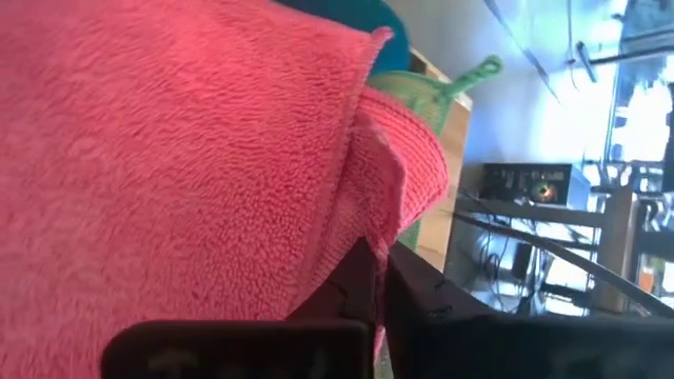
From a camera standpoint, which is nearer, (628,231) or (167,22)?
(167,22)

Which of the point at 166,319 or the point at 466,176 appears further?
the point at 466,176

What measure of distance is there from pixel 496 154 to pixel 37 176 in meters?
2.362

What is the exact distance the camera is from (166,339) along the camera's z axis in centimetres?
3.5

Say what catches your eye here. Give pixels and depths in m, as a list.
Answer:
- pink towel (190, 158): 0.108 m
- sage green towel (437, 97): 0.176 m

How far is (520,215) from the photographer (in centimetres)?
137.6

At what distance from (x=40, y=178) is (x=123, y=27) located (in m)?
0.053

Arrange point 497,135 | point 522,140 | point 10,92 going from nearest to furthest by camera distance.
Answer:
1. point 10,92
2. point 497,135
3. point 522,140

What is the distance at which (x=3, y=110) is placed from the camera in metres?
0.101

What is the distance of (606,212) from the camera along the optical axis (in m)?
1.110

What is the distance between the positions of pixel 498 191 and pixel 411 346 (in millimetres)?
2146

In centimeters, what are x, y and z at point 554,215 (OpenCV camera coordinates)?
(80.8, 8.8, 127.2)

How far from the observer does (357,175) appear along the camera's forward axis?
10.9cm

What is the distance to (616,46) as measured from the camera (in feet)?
11.283

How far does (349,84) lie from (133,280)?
0.092 m

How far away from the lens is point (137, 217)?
106 mm

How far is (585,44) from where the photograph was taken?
10.369ft

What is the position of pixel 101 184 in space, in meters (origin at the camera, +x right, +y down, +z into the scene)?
(-0.074, -0.002, 0.105)
